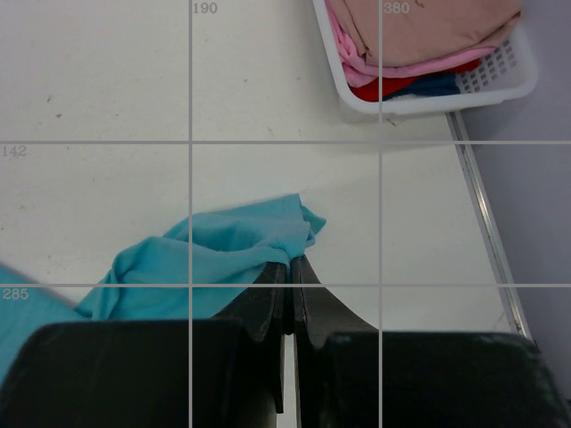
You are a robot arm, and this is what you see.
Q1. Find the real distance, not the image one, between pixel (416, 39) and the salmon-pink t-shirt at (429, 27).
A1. About 3.3 centimetres.

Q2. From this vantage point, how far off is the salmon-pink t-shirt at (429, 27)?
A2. About 45.0 centimetres.

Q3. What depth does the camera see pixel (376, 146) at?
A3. About 49.2 centimetres.

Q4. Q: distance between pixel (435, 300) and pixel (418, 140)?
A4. About 22.4 centimetres.

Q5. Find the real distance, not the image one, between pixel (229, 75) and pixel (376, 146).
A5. About 22.9 centimetres.

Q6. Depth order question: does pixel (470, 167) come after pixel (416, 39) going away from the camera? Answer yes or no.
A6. Yes.

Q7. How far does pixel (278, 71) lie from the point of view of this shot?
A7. About 50.0 centimetres.

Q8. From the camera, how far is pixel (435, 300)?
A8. About 45.6 centimetres.

